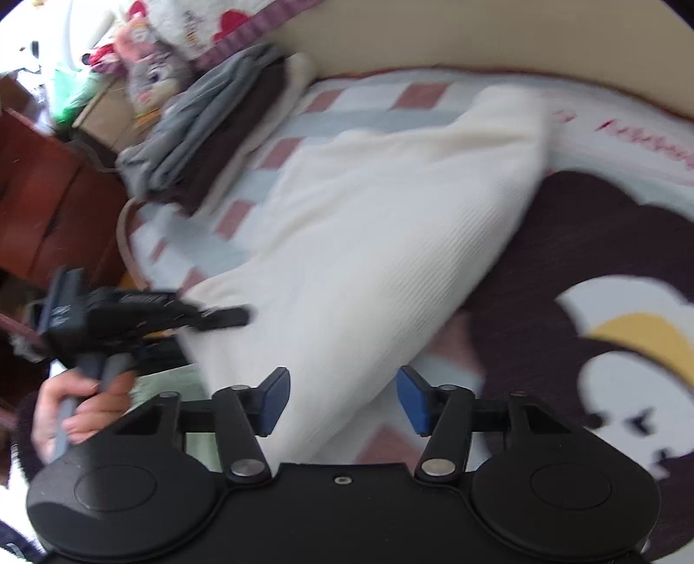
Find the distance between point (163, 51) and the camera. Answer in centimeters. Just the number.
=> 60.4
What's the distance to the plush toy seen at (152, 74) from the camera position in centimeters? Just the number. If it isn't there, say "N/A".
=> 60.8
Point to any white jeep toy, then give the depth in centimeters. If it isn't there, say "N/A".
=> N/A
